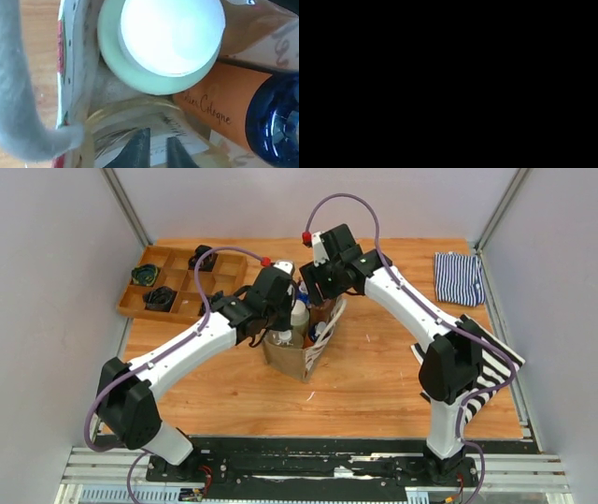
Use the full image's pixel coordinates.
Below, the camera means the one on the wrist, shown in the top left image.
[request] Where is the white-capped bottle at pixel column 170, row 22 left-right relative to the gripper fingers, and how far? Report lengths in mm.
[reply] right 5 mm
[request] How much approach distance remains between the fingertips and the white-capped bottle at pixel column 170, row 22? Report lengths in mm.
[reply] 41 mm
